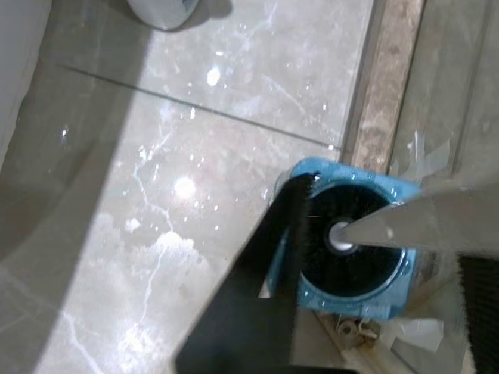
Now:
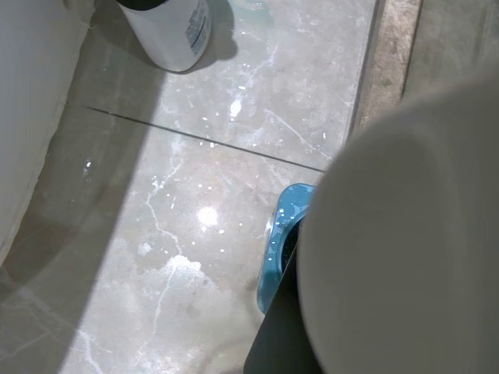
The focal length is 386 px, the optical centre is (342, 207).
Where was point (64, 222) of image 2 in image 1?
[41, 195]
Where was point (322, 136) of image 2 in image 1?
[322, 106]
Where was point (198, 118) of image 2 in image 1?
[190, 83]
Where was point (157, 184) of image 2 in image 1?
[145, 155]
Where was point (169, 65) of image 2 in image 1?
[155, 22]
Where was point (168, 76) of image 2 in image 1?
[155, 34]
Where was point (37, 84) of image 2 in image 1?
[3, 36]
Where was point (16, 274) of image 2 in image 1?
out of view
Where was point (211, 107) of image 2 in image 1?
[204, 71]
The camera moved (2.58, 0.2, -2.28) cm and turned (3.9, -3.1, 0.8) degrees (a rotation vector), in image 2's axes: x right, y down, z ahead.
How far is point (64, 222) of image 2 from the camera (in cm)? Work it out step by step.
Same point in image 1: (41, 195)
Lens distortion: small
Corrected for the turn = (41, 195) rotated by (-3.9, 3.1, -0.8) degrees = (73, 225)
Disparity in x = 73 − 64 = 9 px, too small to triangulate
Estimated depth ≈ 40.8 cm
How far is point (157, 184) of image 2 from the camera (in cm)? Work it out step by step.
Same point in image 1: (145, 155)
Lens distortion: small
Corrected for the turn = (145, 155) rotated by (-3.9, 3.1, -0.8) degrees = (171, 185)
Disparity in x = 171 − 157 = 14 px
Pixels from centre = 171 − 342 = -171 px
Depth = (focal length × move right − pixels from centre × move ahead) ÷ disparity = (386 × 2.58 − (-171) × (-2.28)) ÷ 14 = (995.88 − 389.88) ÷ 14 = 606 ÷ 14 = 43.3 cm
